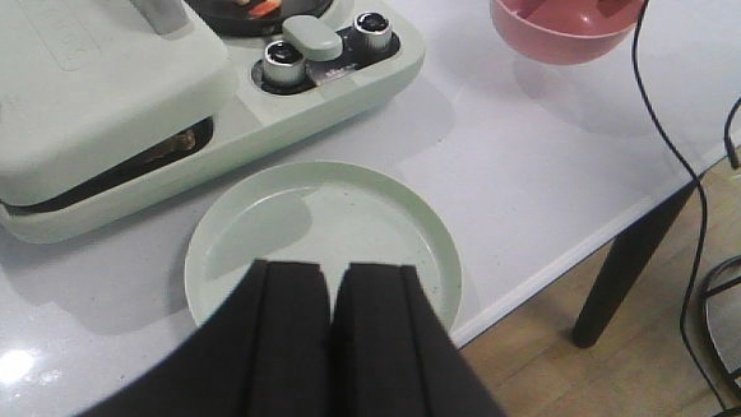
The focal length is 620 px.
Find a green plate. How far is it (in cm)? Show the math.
Position in the image: (327, 213)
Opposite edges: (190, 243), (454, 246)
Apparent size = sqrt((454 - 190)^2 + (246 - 243)^2) = 264 px
Actual size: about 18.3 cm
Depth = focal length * actual size / apparent size = 620 * 18.3 / 264 = 43.0 cm
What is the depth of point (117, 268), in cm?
43.2
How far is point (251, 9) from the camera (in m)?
0.553
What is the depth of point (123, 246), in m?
0.444
